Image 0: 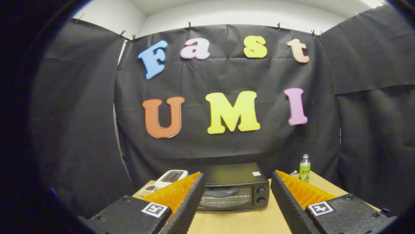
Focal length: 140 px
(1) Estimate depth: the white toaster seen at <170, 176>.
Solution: 0.644 metres.
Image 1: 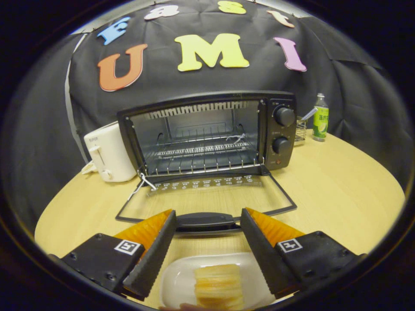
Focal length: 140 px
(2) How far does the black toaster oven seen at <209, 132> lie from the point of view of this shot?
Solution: 0.439 metres.
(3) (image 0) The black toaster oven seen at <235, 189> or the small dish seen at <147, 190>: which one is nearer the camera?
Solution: The black toaster oven.
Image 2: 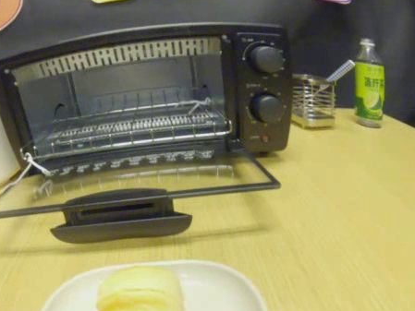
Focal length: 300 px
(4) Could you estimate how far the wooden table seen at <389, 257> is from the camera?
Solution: 0.202 metres.
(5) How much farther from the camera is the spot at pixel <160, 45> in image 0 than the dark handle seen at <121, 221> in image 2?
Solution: 0.867 metres.
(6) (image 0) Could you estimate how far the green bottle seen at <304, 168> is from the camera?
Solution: 0.554 metres.
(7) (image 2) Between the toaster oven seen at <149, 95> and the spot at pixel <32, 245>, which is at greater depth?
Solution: The toaster oven seen at <149, 95>.
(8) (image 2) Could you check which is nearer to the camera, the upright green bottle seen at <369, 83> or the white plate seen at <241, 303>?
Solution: The white plate.
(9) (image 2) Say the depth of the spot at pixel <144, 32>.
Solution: 0.294 metres.
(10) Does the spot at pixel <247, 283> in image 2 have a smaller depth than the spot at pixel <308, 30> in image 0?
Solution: Yes.
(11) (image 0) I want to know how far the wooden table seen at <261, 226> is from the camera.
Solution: 0.343 metres.
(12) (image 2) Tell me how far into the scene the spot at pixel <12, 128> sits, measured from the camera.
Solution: 0.303 metres.
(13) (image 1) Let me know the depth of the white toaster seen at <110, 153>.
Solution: 0.270 metres.
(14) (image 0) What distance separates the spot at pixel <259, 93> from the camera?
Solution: 0.957 metres.
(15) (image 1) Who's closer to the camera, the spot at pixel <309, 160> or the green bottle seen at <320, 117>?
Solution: The spot at pixel <309, 160>.
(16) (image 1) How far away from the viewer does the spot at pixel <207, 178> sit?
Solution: 0.301 metres.
